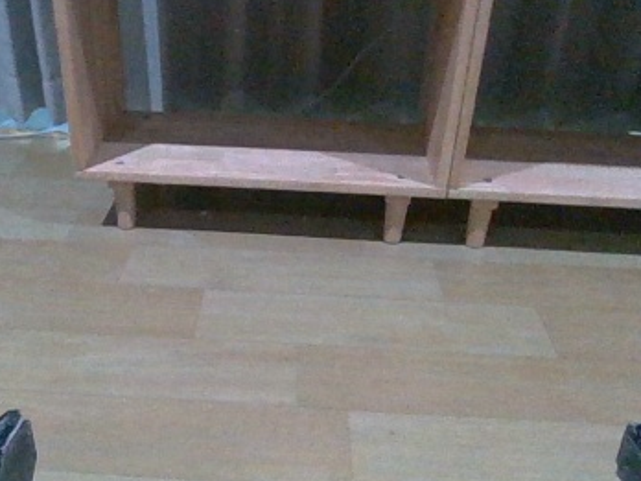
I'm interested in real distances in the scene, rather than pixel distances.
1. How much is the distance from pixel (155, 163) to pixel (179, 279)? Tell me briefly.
distance from pixel (155, 163) to pixel (179, 279) is roughly 23.3 cm
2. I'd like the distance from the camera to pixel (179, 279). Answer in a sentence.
The distance between the camera and pixel (179, 279) comes out to 108.2 cm.
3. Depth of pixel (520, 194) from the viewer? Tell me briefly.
The distance from the camera to pixel (520, 194) is 120.3 cm.
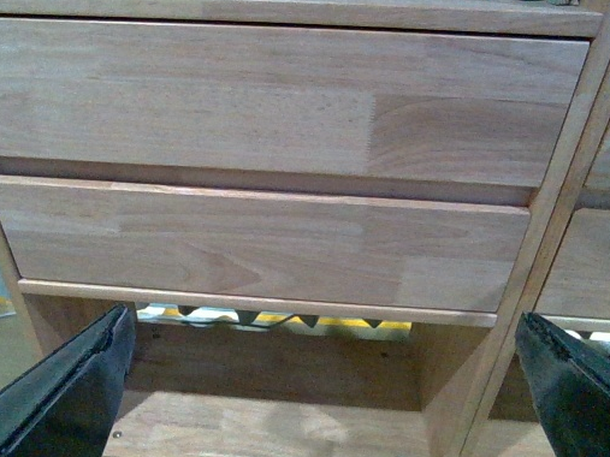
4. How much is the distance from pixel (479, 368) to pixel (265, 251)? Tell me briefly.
distance from pixel (479, 368) to pixel (265, 251) is roughly 31.0 cm
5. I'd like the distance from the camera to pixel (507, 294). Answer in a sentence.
The distance between the camera and pixel (507, 294) comes out to 53.2 cm.
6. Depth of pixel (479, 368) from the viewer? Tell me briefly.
The distance from the camera to pixel (479, 368) is 60.1 cm.
